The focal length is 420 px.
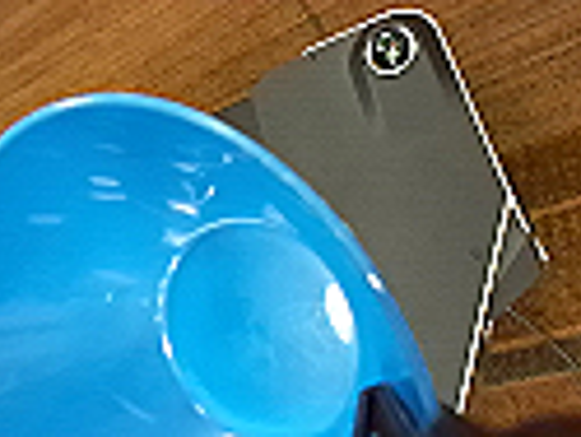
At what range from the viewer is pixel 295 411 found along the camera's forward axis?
6.51 inches

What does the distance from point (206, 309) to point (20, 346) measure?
66mm

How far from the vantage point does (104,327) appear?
178mm

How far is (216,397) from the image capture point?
7.13 inches

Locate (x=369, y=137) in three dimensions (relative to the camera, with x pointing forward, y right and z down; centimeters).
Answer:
(44.6, 8.5, -8.8)

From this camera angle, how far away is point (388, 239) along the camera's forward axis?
415mm

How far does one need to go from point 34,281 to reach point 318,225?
0.112 meters

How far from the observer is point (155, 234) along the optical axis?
0.176m

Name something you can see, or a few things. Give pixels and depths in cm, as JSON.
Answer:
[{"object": "blue bowl", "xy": [160, 271], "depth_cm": 18.6}]

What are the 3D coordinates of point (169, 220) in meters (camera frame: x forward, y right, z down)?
(0.173, -0.048, 0.001)

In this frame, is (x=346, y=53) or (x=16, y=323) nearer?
(x=16, y=323)

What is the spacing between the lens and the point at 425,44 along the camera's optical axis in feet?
1.432

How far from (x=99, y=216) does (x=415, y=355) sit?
0.413 feet

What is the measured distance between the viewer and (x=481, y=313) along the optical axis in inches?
14.37

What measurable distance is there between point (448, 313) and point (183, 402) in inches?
10.68

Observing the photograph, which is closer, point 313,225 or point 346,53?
point 313,225

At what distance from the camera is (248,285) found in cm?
17.3

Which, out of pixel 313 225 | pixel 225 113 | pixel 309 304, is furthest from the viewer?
pixel 225 113
